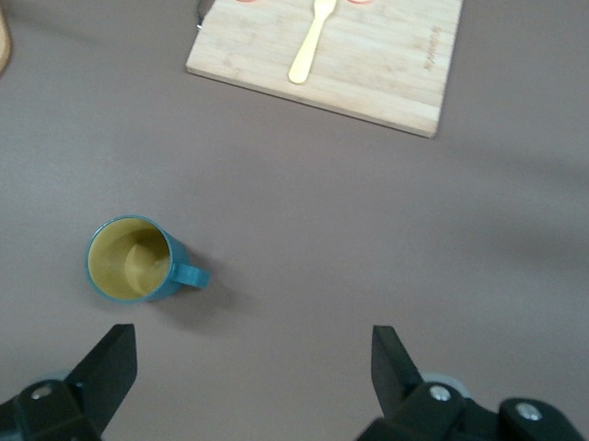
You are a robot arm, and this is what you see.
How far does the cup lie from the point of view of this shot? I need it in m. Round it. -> ~0.45 metres
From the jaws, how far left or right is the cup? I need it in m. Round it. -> Left 0.15 metres
